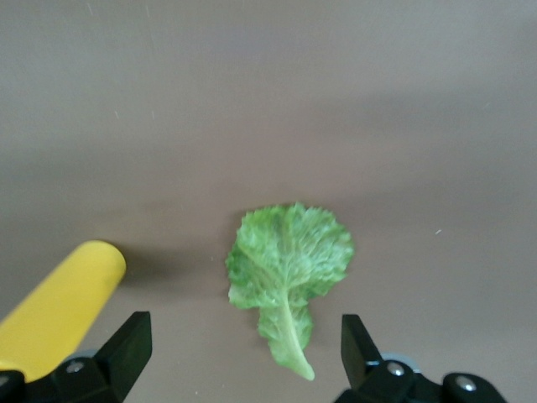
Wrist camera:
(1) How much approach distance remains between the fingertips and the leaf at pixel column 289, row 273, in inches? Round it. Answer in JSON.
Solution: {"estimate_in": 5}
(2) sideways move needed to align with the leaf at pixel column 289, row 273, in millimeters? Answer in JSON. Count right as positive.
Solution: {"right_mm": 29}
